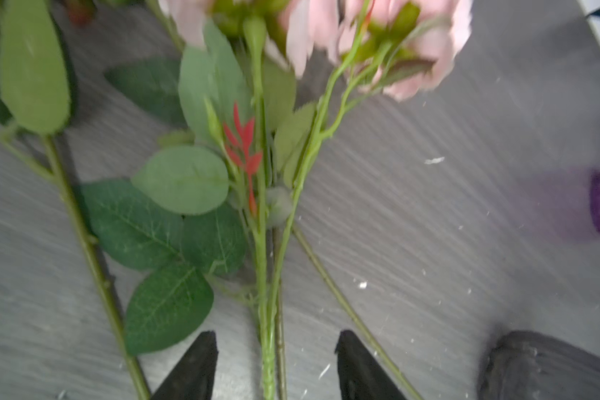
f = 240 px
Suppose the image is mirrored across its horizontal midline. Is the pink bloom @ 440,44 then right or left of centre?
right

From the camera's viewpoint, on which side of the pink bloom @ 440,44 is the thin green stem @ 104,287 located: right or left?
left

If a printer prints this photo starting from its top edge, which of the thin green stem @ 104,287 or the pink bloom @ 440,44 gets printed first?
the pink bloom

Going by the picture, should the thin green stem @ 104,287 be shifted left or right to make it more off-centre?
left

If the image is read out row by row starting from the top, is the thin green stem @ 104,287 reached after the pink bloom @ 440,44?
yes

